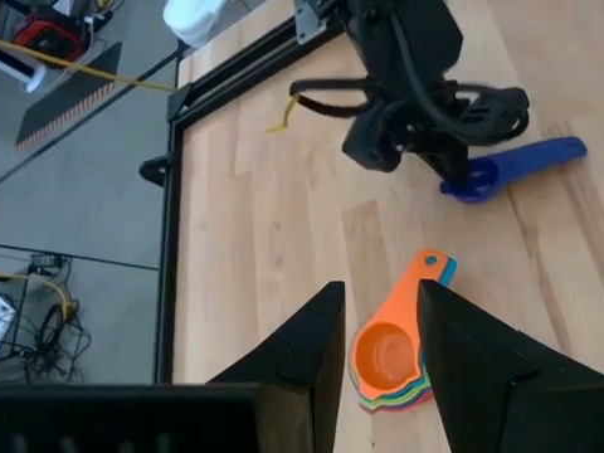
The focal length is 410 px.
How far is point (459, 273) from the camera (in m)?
0.402
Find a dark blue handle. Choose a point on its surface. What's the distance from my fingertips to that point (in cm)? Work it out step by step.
Where the fingertips would meet: at (386, 301), depth ≈ 11.0 cm
Dark blue handle: at (503, 167), depth ≈ 37.8 cm
Forward = object depth - fingertip depth = 37.8 - 11.0 = 26.8 cm
Right of the fingertips ≈ 13.4 cm
Down from the fingertips ≈ -7.7 cm
Total distance = sqrt(forward^2 + right^2 + down^2) = sqrt(26.8^2 + 13.4^2 + (-7.7)^2) = 30.9 cm
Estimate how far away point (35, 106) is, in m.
3.895
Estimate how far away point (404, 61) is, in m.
0.257
